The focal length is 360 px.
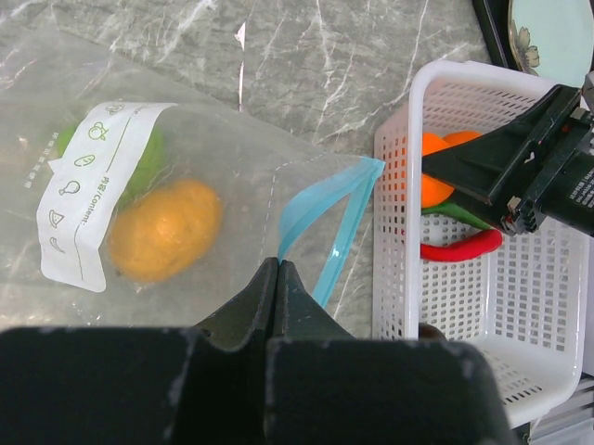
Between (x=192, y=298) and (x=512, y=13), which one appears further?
(x=512, y=13)

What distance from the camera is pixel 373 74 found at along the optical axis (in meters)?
0.401

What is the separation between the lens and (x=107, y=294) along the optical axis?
300 millimetres

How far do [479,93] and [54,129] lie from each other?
37.8cm

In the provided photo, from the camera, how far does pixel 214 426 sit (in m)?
0.049

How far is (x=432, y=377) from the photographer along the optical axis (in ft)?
0.102

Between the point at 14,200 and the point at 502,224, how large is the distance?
0.410 m

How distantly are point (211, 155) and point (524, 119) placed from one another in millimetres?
262

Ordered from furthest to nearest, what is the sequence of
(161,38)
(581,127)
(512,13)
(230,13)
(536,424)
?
(536,424) > (512,13) > (230,13) > (161,38) > (581,127)

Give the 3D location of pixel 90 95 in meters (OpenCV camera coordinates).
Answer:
(-0.164, -0.103, 0.287)

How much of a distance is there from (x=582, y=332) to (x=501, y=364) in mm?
96

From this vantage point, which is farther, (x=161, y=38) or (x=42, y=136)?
(x=161, y=38)

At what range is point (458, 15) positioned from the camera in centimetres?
45.2

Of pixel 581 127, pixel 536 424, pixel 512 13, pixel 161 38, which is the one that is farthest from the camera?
pixel 536 424

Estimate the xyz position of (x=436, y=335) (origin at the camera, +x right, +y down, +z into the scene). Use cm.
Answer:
(14.8, 11.6, 38.0)

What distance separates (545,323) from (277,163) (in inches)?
14.87

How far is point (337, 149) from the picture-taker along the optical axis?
38.6 cm

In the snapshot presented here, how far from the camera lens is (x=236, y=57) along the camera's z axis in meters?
0.336

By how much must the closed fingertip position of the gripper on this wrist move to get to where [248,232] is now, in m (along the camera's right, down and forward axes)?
(-0.040, -0.011, 0.200)

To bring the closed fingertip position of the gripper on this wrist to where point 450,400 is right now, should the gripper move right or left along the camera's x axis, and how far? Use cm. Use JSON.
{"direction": "right", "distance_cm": 1.9}

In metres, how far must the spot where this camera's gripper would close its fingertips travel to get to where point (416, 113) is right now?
0.208

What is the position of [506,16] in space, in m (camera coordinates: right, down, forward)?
(0.278, -0.275, 0.473)

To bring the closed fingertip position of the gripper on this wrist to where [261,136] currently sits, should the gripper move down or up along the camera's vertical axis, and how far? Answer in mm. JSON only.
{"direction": "up", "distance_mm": 103}

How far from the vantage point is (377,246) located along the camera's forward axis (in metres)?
0.395

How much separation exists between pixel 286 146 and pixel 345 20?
0.154m

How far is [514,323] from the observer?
46.4 cm

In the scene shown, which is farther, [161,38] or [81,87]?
[161,38]
